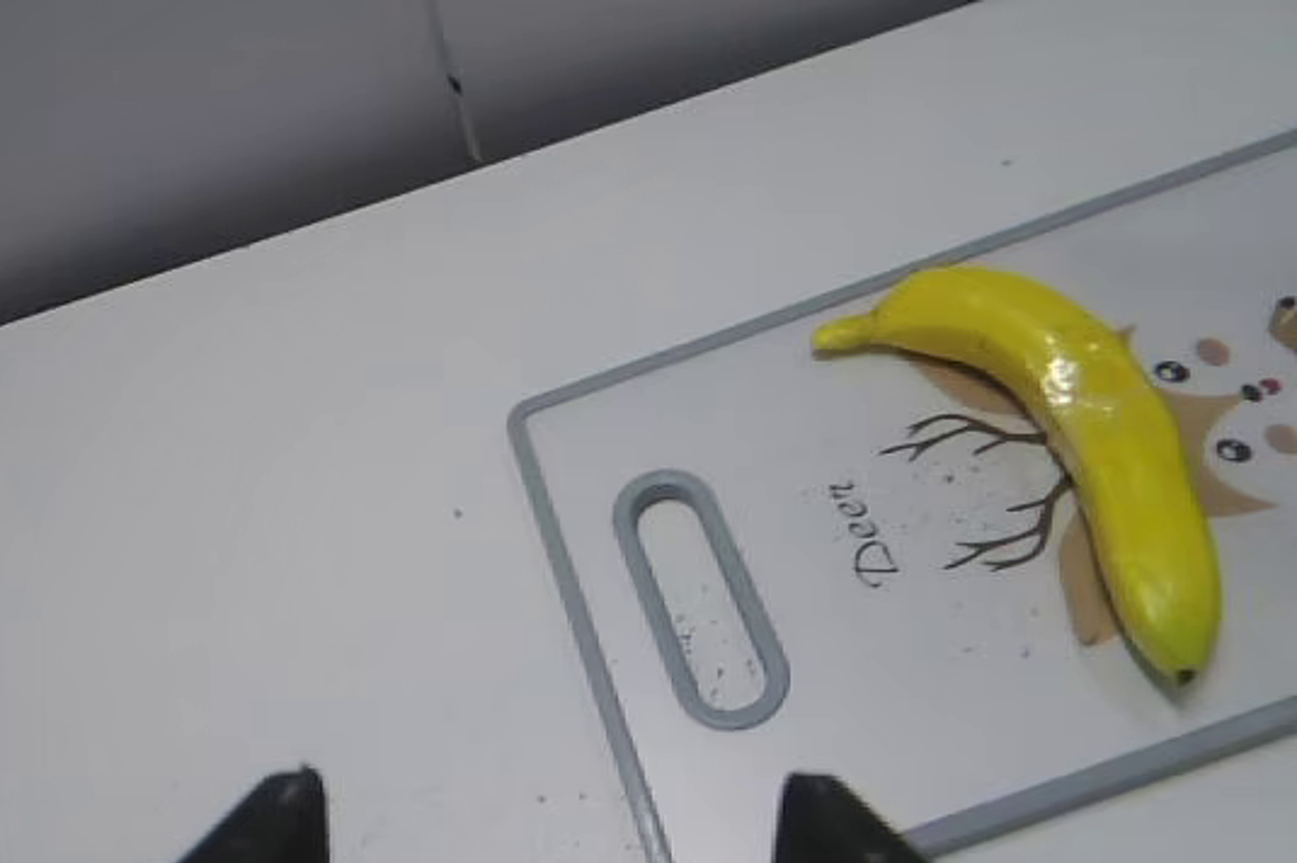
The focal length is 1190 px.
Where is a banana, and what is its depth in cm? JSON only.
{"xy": [992, 321], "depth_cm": 44.1}
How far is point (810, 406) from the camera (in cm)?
47.3
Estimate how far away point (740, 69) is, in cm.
62.7
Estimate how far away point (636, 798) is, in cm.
40.5
